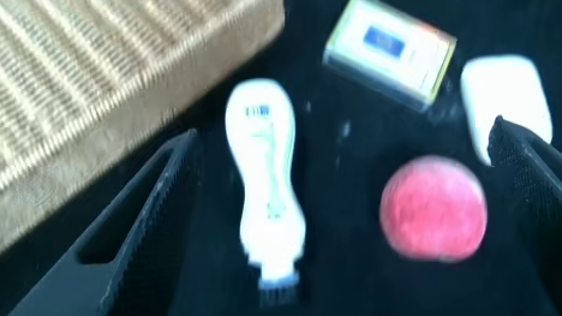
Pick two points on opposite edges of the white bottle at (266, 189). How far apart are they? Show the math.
Physical size ≈ 15.0 cm
Edge pixels: (256, 79), (277, 303)
Apparent size = √((277 - 256)² + (303 - 79)²) = 225 px
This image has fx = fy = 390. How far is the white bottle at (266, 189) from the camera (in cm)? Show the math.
Distance from the camera = focal length × physical size / apparent size = 390 × 15.0 / 225 = 26.0 cm
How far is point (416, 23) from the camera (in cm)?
33.0
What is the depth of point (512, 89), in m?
0.315
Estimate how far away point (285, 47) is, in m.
0.326
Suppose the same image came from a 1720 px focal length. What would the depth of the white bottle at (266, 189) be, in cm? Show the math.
Distance from the camera = focal length × physical size / apparent size = 1720 × 15.0 / 225 = 114.7 cm
